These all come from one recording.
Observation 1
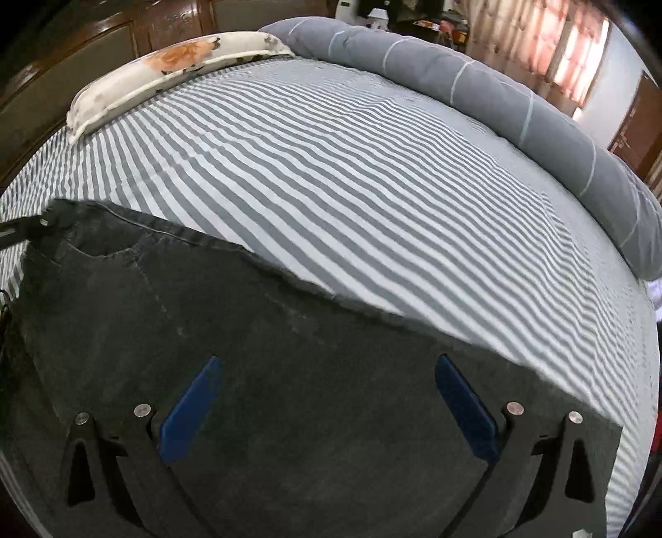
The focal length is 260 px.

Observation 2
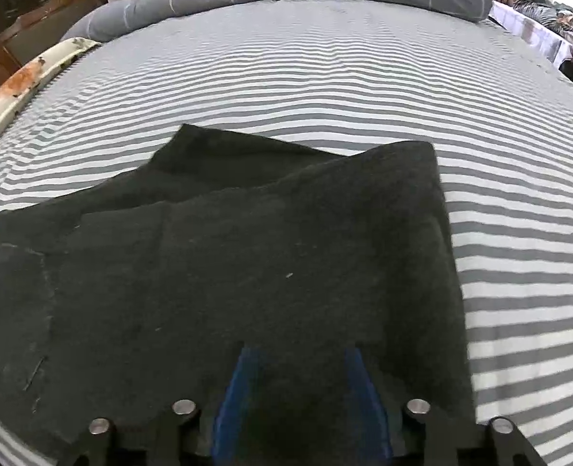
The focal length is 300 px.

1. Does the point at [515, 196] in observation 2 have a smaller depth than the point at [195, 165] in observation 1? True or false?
true
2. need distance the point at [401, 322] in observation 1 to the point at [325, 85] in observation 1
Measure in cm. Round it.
50 cm
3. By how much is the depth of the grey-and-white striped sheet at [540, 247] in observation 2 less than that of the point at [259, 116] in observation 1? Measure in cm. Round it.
16 cm
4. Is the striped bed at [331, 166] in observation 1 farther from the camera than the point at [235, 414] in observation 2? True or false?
true
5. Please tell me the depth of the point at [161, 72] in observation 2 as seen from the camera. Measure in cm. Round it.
37 cm
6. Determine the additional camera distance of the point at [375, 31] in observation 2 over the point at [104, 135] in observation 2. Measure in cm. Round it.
14 cm
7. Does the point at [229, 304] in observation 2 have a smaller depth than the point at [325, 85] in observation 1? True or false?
true
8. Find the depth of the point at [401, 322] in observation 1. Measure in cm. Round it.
18 cm
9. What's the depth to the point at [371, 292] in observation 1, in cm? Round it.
19 cm
